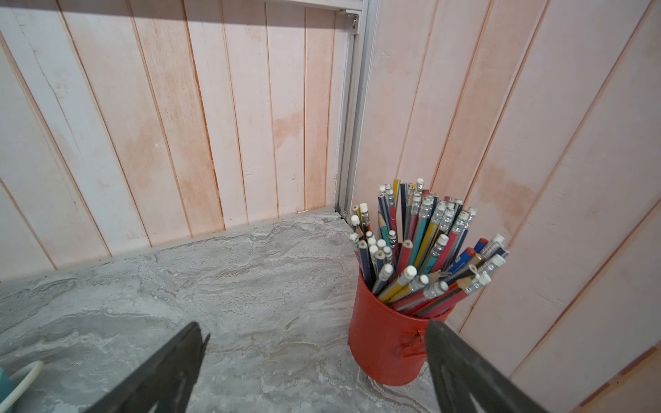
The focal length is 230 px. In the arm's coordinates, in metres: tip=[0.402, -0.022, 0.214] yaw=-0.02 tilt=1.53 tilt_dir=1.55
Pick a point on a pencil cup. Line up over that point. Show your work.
Pencil cup: pixel (386, 343)
Spot straight below the gripper: below the picture
Offset right in the picture ≈ 0.067 m
Offset up in the picture ≈ 0.078 m
Picture right, in the arm's axes = (cos(yaw), sin(yaw)) = (cos(-0.02), sin(-0.02)) = (1.000, -0.020)
Picture up, in the arm's axes = (-sin(yaw), cos(yaw)) = (0.020, 1.000)
Move = offset right * picture right + offset up * picture up = 0.067 * (1.000, -0.020) + 0.078 * (0.020, 1.000) = (0.069, 0.077) m
New position = tip + move = (0.402, -0.022) + (0.069, 0.077) = (0.471, 0.055) m
Length of the move = sqrt(0.069^2 + 0.077^2) = 0.103 m
Already lined up (within 0.02 m)? 0.103 >= 0.02, so no
